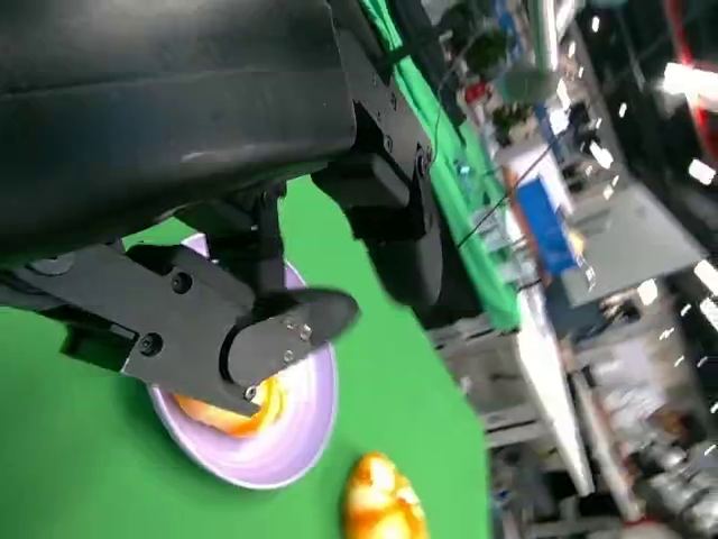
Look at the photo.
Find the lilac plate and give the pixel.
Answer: (304, 431)
